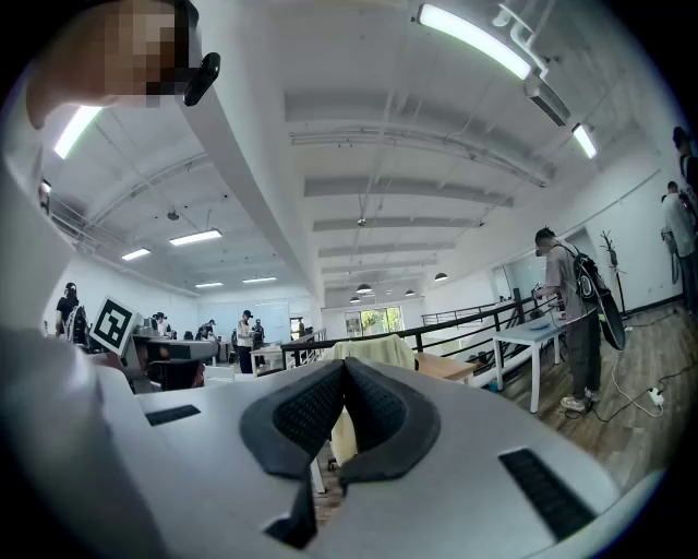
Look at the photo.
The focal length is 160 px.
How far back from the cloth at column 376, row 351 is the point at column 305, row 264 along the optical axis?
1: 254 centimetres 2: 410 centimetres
1
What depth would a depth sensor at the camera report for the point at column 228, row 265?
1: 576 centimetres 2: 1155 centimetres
1
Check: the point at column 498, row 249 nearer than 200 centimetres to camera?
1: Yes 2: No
2
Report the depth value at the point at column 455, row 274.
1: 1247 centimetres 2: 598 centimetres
2
